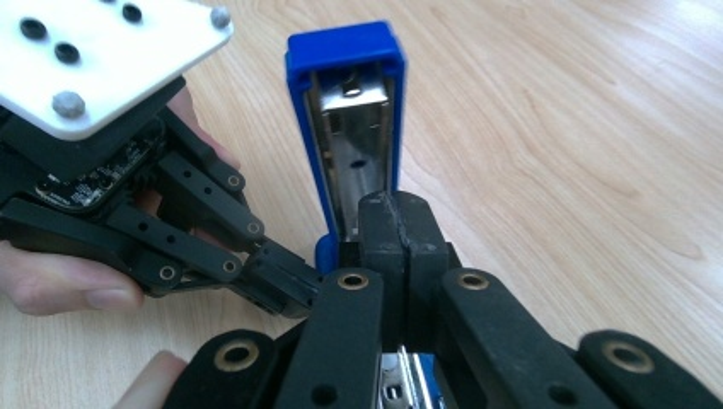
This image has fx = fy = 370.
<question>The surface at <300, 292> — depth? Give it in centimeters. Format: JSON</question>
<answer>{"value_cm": 15.4}</answer>
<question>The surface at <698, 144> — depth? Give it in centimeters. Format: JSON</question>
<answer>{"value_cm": 22.4}</answer>
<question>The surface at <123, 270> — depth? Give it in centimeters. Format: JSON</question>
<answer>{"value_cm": 12.5}</answer>
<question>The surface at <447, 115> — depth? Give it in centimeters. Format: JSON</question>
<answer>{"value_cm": 24.7}</answer>
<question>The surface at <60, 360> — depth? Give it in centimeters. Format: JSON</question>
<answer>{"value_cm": 17.6}</answer>
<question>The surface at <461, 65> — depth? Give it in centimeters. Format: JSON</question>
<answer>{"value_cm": 27.3}</answer>
